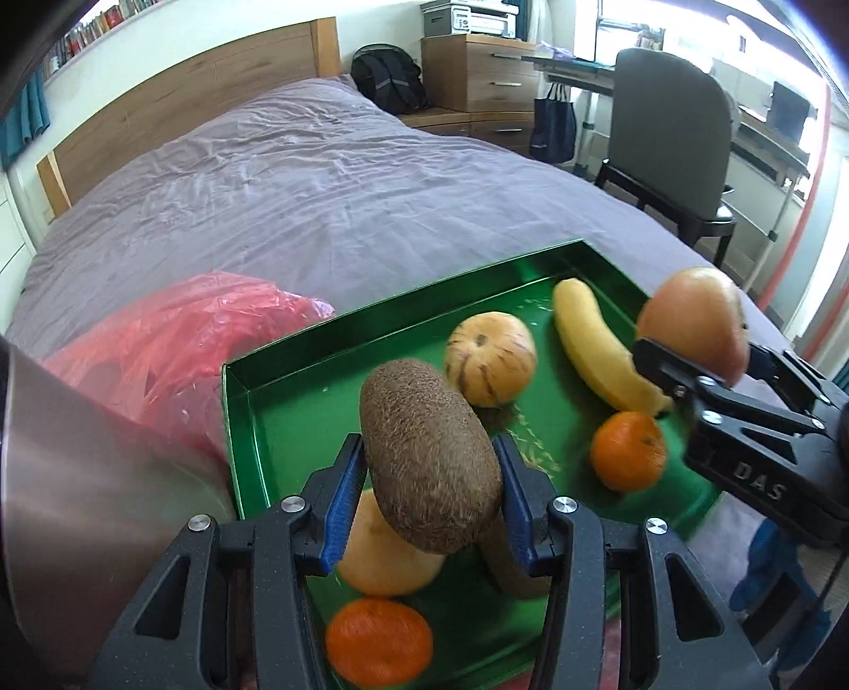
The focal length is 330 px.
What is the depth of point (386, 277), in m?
0.262
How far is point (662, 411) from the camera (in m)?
0.174
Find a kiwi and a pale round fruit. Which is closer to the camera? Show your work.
Kiwi: at (434, 470), depth ≈ 8.8 cm
Pale round fruit: at (491, 355), depth ≈ 16.6 cm
Compare the depths: 8.8 < 16.6
Answer: kiwi
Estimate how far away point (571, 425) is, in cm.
18.0
